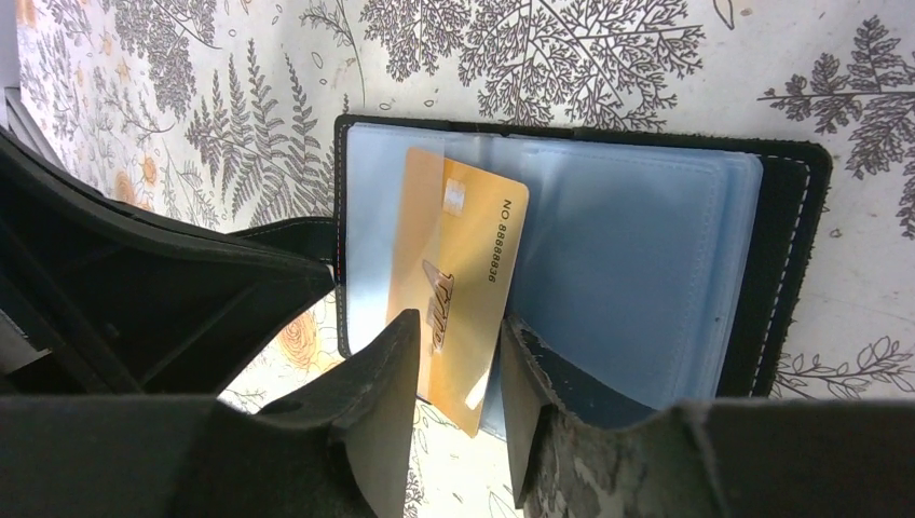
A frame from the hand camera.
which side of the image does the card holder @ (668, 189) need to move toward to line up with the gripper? Left.
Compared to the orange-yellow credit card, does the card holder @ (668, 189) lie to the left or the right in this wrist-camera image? Right.
